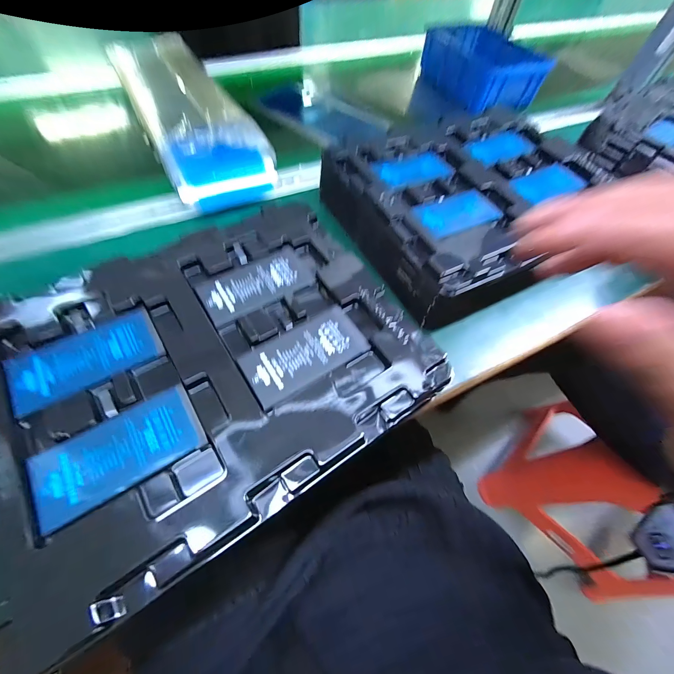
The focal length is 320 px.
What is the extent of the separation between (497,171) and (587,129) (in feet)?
0.658

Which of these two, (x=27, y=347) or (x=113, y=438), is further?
(x=27, y=347)

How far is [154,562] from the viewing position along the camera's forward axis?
15.7 centimetres

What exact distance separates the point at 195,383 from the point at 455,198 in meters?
0.287

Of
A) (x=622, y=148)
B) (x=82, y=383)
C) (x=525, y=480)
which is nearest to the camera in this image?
(x=82, y=383)

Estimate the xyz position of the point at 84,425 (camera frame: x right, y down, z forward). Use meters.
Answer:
(-0.151, 0.053, 0.189)

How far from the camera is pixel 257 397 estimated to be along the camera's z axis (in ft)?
0.676

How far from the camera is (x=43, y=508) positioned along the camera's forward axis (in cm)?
16.5

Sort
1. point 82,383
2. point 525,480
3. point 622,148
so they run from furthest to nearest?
point 525,480 > point 622,148 > point 82,383

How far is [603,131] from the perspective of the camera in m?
0.402

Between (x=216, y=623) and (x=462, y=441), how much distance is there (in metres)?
0.862

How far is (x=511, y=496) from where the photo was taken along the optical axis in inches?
34.29

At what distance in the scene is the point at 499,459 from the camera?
0.913 metres

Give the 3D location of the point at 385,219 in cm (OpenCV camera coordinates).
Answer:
(4.4, -10.7, 28.6)

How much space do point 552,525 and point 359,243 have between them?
2.865ft

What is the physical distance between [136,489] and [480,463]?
0.995m

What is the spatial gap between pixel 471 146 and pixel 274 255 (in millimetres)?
276

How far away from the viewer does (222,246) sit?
26.4cm

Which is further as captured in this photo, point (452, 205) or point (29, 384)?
point (452, 205)

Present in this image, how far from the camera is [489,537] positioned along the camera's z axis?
0.406m

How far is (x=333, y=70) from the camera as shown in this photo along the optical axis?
57.7 centimetres

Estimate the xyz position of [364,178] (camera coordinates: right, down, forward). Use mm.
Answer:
(27, -156, 312)
